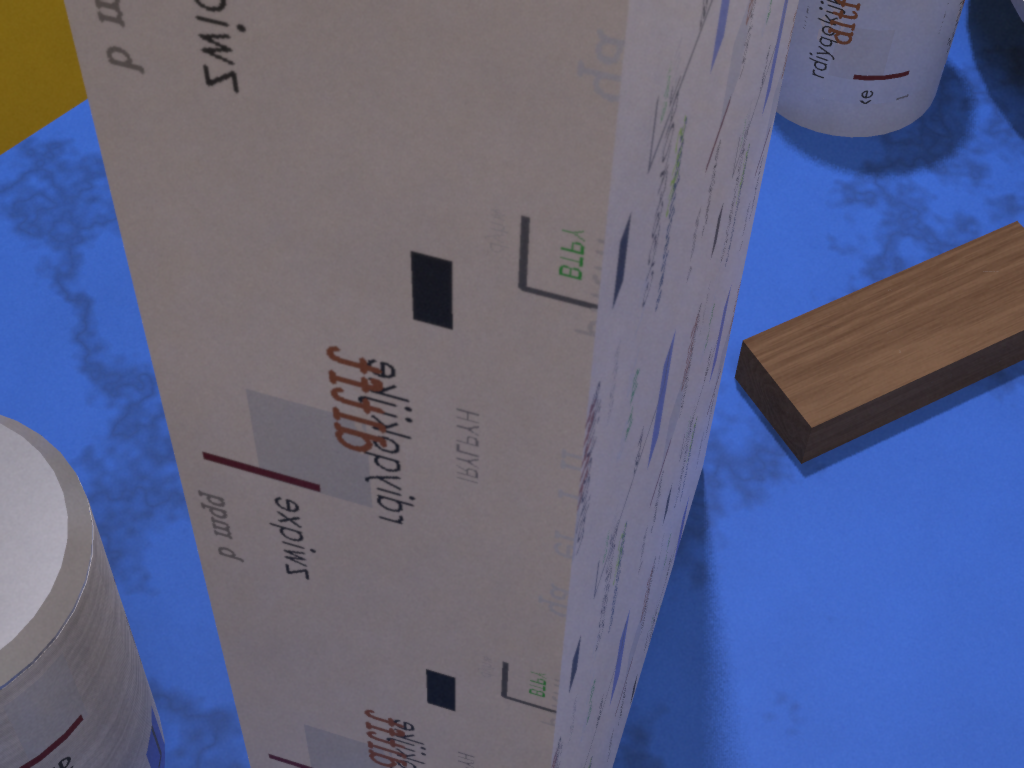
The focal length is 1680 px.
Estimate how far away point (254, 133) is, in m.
0.153
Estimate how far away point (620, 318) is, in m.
0.177
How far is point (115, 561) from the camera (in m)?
0.451
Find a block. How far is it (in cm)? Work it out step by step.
Location: (890, 345)
Edge pixels: (871, 284), (924, 405)
Size in pixels = √((924 - 871)² + (405 - 284)²) = 132 px
Real size ≈ 3.9 cm
Depth = focal length · real size / size in pixels = 1680 · 3.9 / 132 = 49.6 cm
